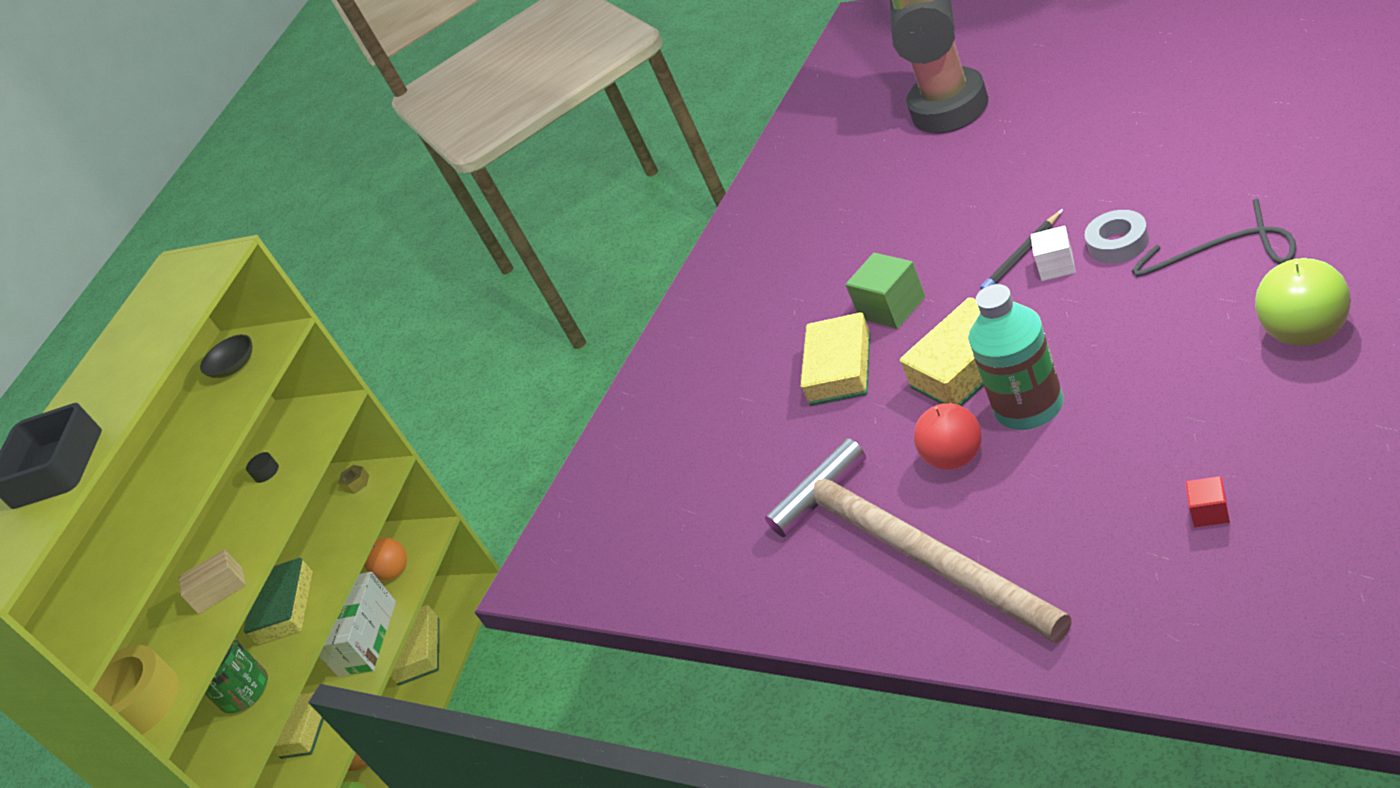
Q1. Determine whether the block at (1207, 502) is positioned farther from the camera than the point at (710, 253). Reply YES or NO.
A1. NO

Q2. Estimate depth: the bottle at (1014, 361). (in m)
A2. The camera is 1.28 m from the bottle at (1014, 361).

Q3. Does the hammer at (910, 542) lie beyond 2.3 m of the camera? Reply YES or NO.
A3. NO

